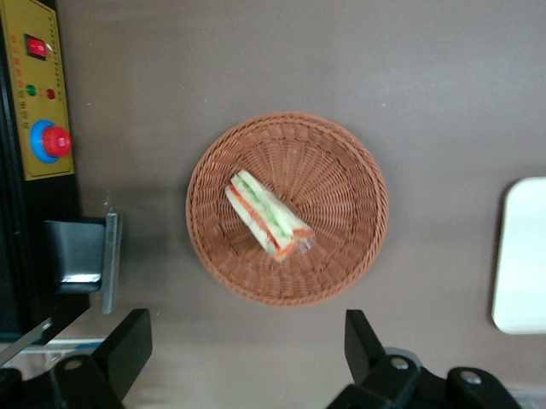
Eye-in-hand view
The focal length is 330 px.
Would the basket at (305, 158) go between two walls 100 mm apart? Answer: no
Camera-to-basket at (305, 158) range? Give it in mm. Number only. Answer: 497
